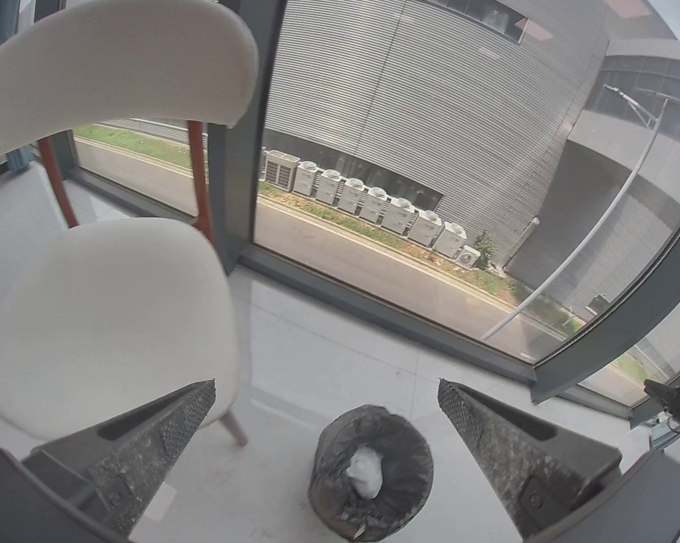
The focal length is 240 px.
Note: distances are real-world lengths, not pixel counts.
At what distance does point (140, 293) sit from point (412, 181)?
0.657 metres

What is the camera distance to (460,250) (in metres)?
0.706

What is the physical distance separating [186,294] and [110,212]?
3.761 ft

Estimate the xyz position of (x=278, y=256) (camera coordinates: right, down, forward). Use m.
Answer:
(-0.243, -0.061, 0.914)

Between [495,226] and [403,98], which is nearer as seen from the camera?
[403,98]

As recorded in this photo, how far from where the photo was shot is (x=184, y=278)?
0.952ft

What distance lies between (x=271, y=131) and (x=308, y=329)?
647mm

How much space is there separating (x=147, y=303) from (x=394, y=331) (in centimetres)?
81.5

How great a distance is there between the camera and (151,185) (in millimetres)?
870

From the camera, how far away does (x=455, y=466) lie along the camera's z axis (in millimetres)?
591

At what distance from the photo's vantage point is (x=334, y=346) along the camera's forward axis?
783 mm

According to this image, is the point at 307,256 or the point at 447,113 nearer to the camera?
the point at 447,113

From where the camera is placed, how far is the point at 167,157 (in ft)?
2.454

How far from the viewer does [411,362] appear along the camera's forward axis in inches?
32.61

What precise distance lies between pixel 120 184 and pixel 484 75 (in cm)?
160.0

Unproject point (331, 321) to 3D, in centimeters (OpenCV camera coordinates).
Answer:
(-2.9, 18.2, 84.9)

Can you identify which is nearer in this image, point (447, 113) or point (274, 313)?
point (447, 113)

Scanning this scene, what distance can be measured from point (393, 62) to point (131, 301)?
70.1 centimetres

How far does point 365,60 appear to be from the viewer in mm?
455

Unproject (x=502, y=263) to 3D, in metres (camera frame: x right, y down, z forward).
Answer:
(0.524, -0.025, 0.690)

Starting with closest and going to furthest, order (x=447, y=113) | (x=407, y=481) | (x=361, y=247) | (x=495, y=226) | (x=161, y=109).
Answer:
(x=161, y=109), (x=407, y=481), (x=447, y=113), (x=495, y=226), (x=361, y=247)

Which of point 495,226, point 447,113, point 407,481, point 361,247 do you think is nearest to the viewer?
point 407,481

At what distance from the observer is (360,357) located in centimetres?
78.5
